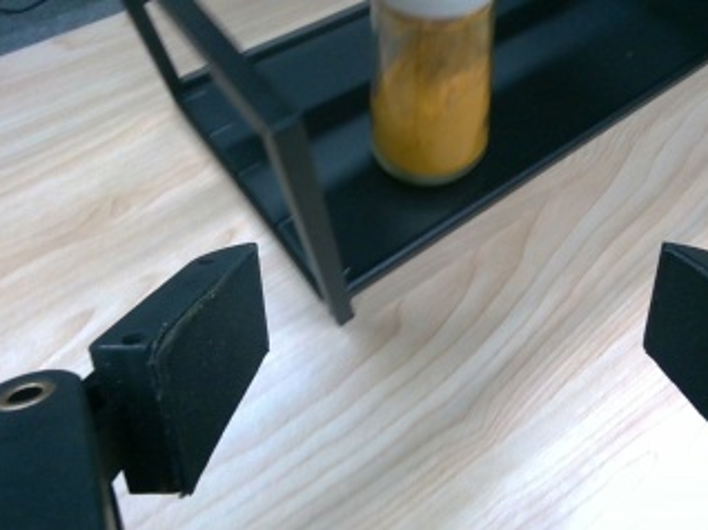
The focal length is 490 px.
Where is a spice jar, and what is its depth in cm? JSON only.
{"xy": [433, 94], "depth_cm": 24.5}
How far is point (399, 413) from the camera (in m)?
0.220
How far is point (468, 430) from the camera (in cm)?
21.7
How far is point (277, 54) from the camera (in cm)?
36.4
